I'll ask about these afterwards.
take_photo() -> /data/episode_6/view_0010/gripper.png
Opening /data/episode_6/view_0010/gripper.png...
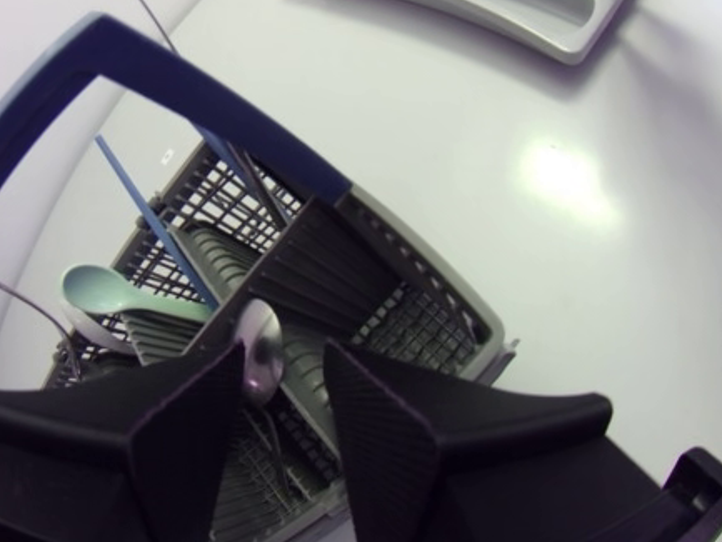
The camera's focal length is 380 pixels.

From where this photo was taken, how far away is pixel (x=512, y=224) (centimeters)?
21.2
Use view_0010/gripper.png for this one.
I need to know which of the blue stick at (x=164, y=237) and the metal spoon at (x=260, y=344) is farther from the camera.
blue stick
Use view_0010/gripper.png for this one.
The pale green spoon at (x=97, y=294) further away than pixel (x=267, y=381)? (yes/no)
Yes.
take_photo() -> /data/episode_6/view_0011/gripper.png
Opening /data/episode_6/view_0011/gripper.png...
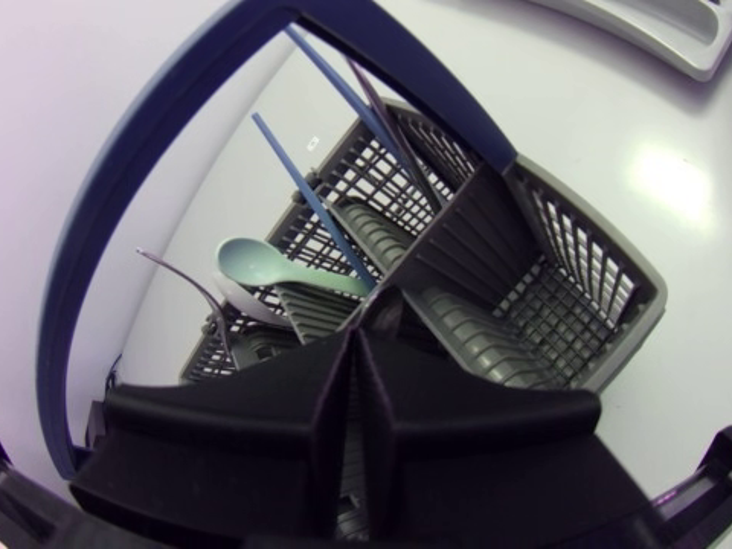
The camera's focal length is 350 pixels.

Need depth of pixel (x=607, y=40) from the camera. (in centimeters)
18.2
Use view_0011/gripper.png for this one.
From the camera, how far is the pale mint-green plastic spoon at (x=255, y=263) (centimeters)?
17.3
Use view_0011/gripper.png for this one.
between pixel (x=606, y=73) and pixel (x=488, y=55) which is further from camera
pixel (x=488, y=55)
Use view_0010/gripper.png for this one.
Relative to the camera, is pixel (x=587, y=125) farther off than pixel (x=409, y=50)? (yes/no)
No.
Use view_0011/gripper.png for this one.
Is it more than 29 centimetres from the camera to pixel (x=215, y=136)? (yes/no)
Yes.
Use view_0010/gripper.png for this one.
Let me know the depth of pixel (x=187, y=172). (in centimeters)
16.1
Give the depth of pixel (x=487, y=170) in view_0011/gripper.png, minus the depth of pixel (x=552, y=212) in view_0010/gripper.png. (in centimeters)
-8.7
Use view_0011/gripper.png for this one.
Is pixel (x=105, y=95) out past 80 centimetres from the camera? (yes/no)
No.
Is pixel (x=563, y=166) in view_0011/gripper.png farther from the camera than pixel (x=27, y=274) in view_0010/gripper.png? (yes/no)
No.
